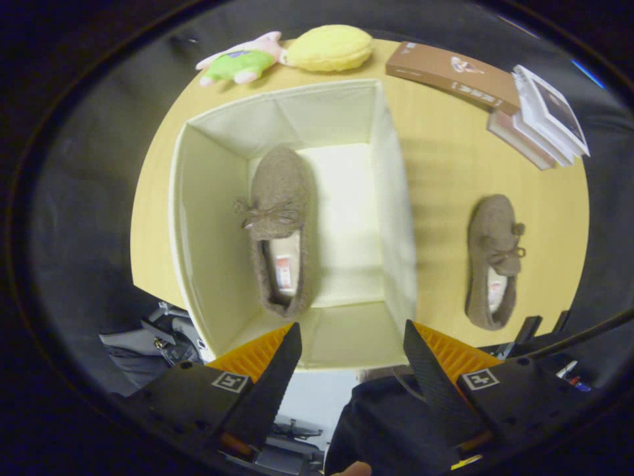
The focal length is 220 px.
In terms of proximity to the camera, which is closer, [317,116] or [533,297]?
[317,116]

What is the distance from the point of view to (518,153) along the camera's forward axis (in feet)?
0.822

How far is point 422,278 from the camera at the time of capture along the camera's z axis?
0.300 m

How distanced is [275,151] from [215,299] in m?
0.219

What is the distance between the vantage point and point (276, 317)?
281 millimetres

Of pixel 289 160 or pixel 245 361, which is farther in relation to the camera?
pixel 289 160

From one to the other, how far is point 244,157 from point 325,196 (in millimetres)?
141

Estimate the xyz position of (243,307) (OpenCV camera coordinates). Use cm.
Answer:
(-10.1, 10.2, 26.3)

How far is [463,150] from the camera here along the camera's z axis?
27.7cm

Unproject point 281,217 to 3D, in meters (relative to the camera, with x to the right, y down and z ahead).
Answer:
(-0.042, -0.026, 0.247)

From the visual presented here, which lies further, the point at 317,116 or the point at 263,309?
the point at 263,309

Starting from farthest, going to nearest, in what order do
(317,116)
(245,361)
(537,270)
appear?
(537,270), (317,116), (245,361)

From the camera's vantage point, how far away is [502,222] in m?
0.213

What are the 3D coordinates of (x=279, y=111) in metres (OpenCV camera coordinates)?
(-0.044, -0.142, 0.177)

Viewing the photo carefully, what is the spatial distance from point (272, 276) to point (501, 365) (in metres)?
0.289

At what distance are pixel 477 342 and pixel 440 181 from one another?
0.352 meters

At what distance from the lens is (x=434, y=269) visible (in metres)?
0.296

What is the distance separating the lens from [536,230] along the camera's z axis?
0.250 meters

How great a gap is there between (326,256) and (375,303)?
0.353 feet

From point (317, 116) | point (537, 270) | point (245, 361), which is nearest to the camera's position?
point (245, 361)

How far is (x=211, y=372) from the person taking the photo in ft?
0.228

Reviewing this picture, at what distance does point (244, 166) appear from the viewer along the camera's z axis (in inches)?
11.70

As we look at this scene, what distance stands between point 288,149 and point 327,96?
0.394ft
